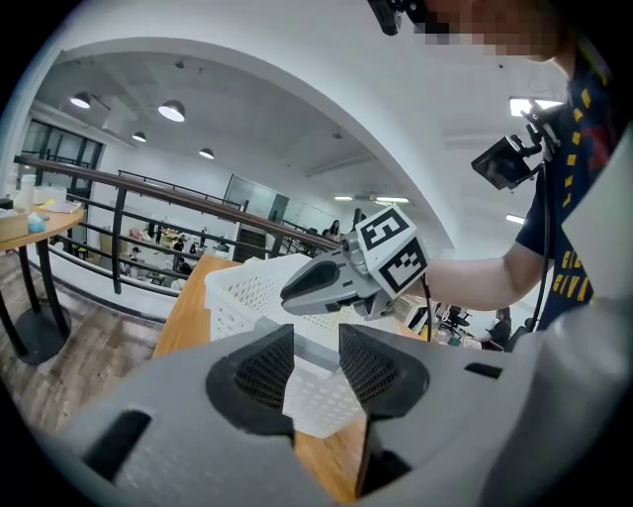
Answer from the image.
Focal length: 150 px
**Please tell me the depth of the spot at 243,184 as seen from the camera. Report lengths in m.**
5.52

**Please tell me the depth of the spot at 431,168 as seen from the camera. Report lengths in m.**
1.89

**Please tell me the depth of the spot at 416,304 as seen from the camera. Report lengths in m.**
1.45

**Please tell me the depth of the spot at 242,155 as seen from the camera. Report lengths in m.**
4.59

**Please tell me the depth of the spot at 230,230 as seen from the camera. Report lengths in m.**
4.87

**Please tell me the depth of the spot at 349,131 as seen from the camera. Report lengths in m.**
1.27

